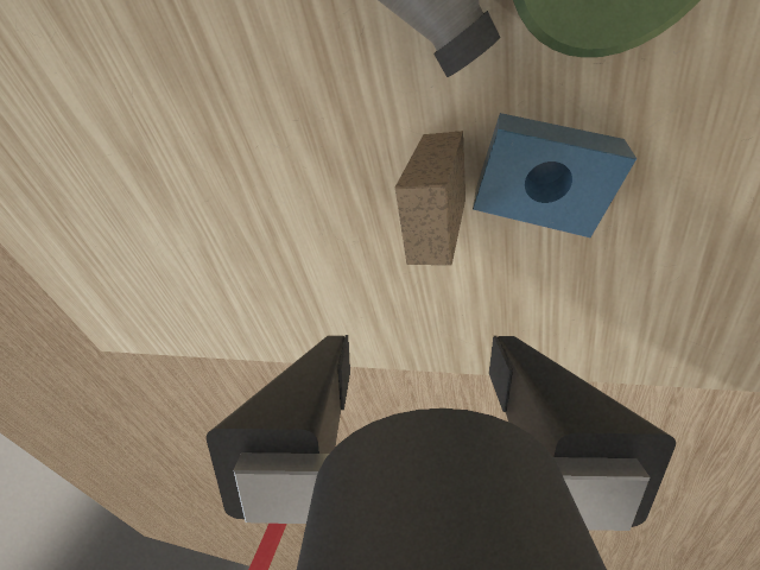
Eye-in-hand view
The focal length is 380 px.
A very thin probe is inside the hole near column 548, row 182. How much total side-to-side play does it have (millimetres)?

25 millimeters

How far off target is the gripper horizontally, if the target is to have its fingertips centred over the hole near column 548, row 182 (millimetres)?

52 millimeters

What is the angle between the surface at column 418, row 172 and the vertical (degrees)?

0 degrees

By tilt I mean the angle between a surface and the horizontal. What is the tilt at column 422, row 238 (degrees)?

0 degrees

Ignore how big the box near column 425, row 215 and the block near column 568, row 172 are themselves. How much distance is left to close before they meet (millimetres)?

7 millimeters

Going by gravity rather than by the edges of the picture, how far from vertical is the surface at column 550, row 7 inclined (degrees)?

90 degrees

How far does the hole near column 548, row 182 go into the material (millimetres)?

27 millimeters

